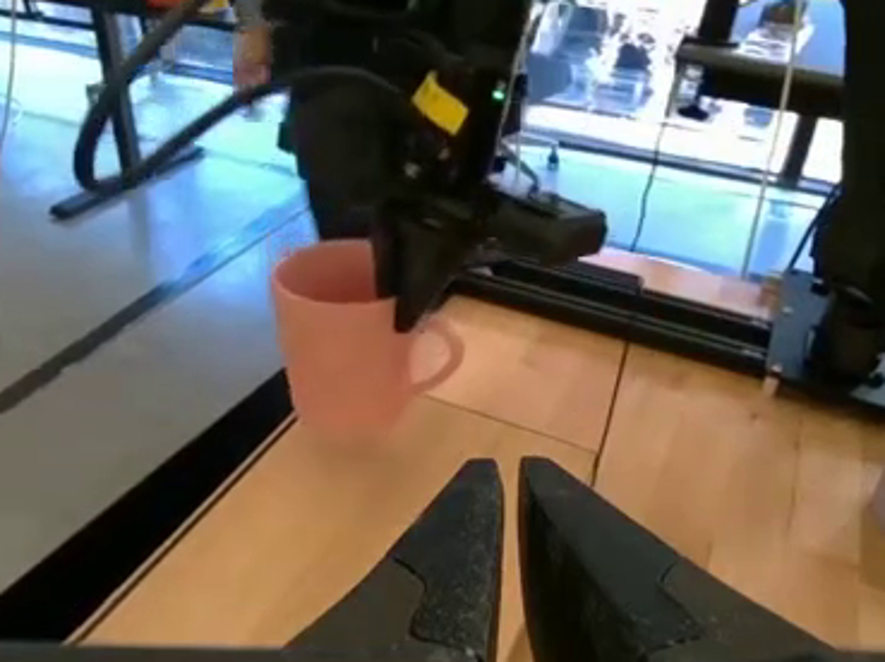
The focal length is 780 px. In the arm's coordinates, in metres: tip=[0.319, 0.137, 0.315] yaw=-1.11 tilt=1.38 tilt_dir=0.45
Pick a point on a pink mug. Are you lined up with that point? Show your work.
Pink mug: at (358, 387)
Going straight down, the gripper lands: below the image
Gap right in the image ≈ -0.043 m
Gap up in the image ≈ 0.312 m
Image right, in the arm's axes = (cos(yaw), sin(yaw)) = (cos(-1.11), sin(-1.11)) = (0.445, -0.896)
Image up, in the arm's axes = (-sin(yaw), cos(yaw)) = (0.896, 0.445)
Move = gap right × image right + gap up × image up = -0.043 × (0.445, -0.896) + 0.312 × (0.896, 0.445) = (0.260, 0.177) m
New position = tip + move = (0.319, 0.137) + (0.260, 0.177) = (0.579, 0.314) m
Distance to move = √(0.260² + 0.177²) = 0.315 m
Lined up (within 0.02 m)? 0.315 ≥ 0.02, so no
